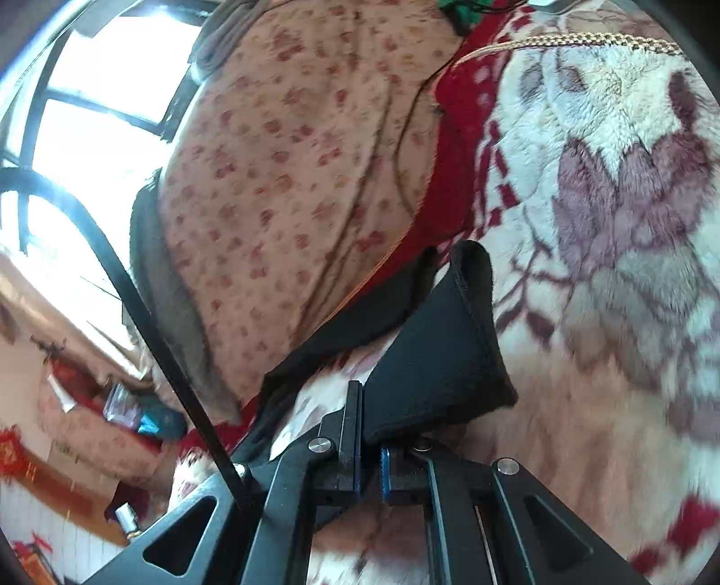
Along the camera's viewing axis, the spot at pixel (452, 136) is 0.25 m out.
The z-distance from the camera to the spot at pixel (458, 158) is 0.26 m.
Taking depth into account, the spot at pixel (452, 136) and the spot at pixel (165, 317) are 0.78 m apart.
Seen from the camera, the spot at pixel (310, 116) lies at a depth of 0.38 m.
